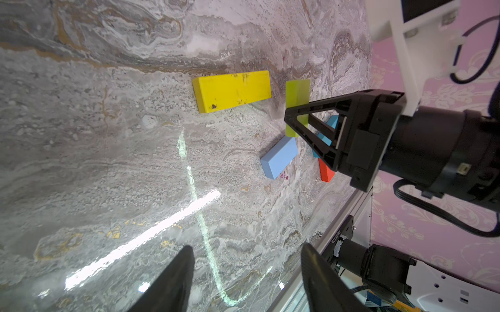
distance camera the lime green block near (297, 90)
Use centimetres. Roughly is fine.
That's 19 centimetres.
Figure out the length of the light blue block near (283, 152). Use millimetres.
Probably 62 millimetres.
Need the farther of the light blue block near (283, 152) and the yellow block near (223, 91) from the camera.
I think the light blue block.
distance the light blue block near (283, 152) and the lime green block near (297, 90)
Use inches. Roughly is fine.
approx 3 inches
